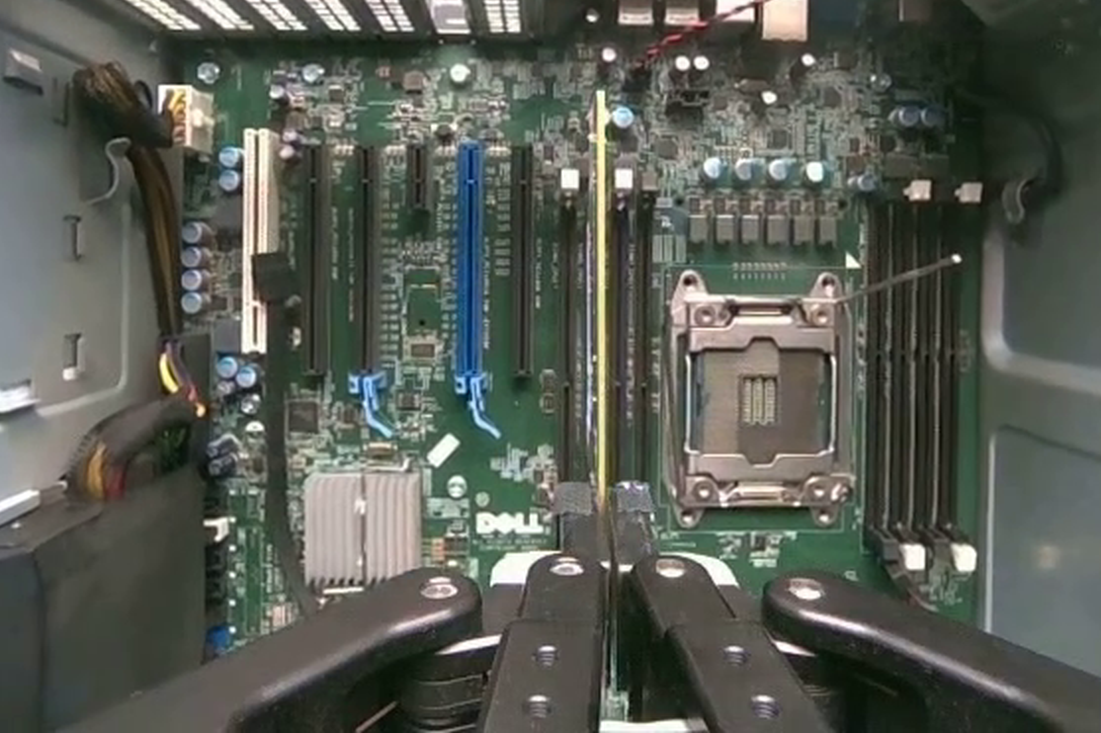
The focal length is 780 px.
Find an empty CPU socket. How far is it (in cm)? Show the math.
Position in the image: (756, 398)
Edges: (758, 297), (758, 508)
Size in pixels = 508 − 297 = 211 px
Actual size ≈ 8.4 cm
Distance = focal length × actual size / size in pixels = 780 × 8.4 / 211 = 31.1 cm
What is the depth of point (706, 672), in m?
0.081
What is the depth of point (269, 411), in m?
0.301
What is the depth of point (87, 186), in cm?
25.7
